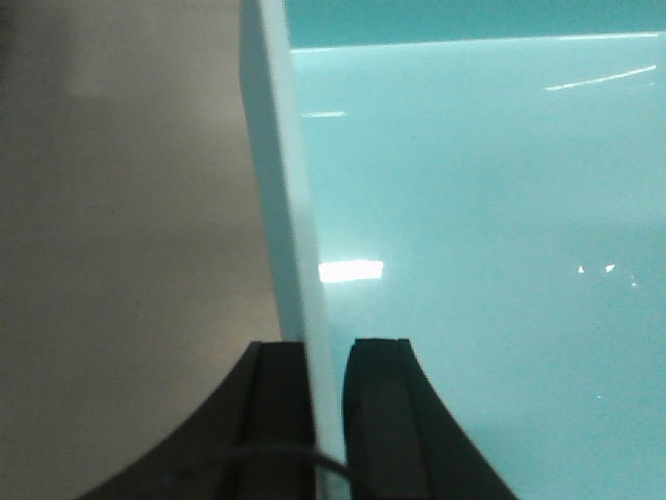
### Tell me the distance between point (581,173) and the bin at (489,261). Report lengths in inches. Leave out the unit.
2

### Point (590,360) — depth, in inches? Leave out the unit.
8

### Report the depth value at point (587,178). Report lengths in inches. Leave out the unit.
8

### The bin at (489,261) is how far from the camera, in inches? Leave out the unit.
8

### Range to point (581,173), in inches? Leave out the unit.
8

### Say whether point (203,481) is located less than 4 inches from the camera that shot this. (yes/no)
Yes.

